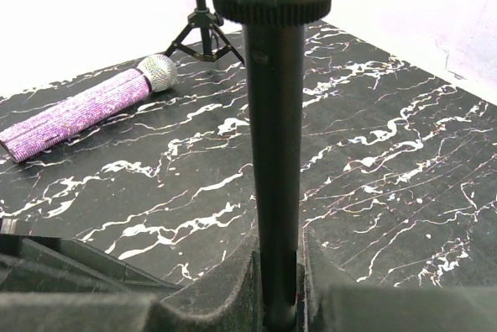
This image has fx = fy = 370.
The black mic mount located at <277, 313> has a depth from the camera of 0.12 meters.
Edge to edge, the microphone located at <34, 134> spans 0.04 meters.
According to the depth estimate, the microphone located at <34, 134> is 0.41 meters from the camera.
